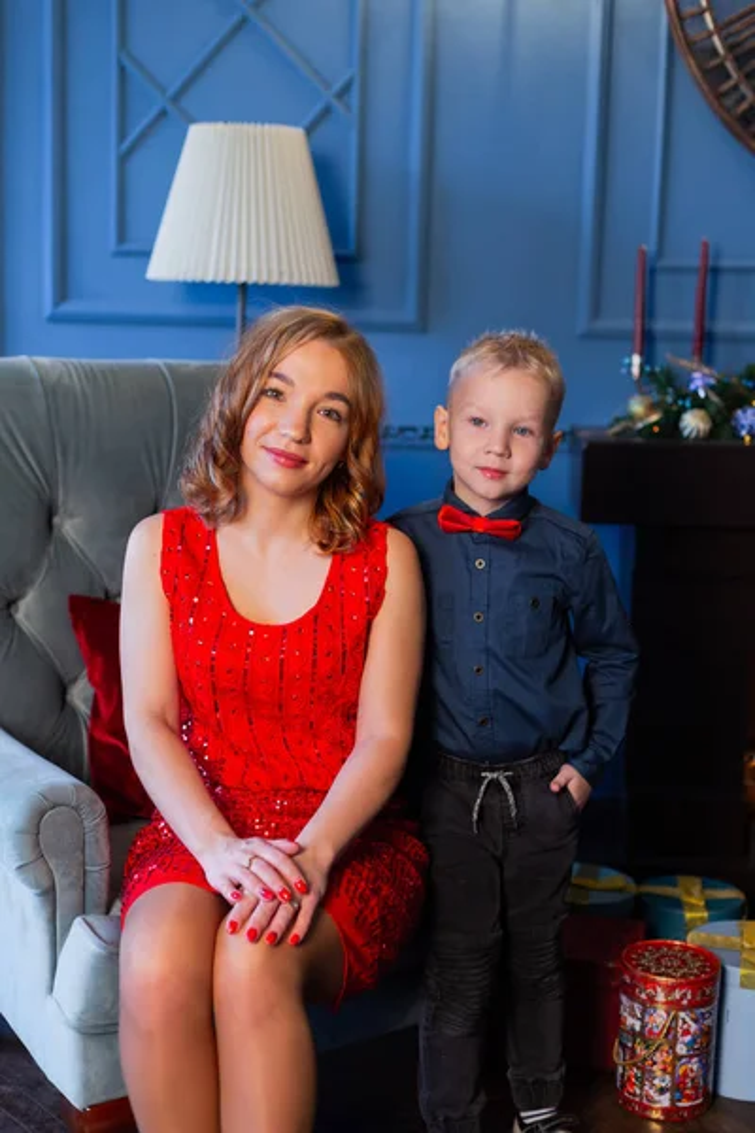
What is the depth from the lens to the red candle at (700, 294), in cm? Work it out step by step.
Edges: (704, 239), (697, 363)
Real size across the line of sight ≈ 24.4 cm
Apparent size = sqrt((704 - 697)^2 + (363 - 239)^2) = 124 px
Focal length ≈ 1480 px
Distance = focal length * real size / apparent size = 1480 * 24.4 / 124 = 291.2 cm
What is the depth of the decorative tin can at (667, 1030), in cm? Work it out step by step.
Edges: (672, 940), (660, 1120)
Real size across the line of sight ≈ 26.2 cm
Apparent size = sqrt((672 - 660)^2 + (1120 - 940)^2) = 180 px
Distance = focal length * real size / apparent size = 1480 * 26.2 / 180 = 215.4 cm
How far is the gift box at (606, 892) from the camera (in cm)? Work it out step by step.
Edges: (568, 889), (637, 888)
Real size across the line of sight ≈ 11.5 cm
Apparent size = sqrt((637 - 568)^2 + (889 - 888)^2) = 69 px
Distance = focal length * real size / apparent size = 1480 * 11.5 / 69 = 246.7 cm
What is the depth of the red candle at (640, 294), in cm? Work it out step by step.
Edges: (642, 245), (638, 356)
Real size across the line of sight ≈ 21.9 cm
Apparent size = sqrt((642 - 638)^2 + (356 - 245)^2) = 111 px
Distance = focal length * real size / apparent size = 1480 * 21.9 / 111 = 292.0 cm
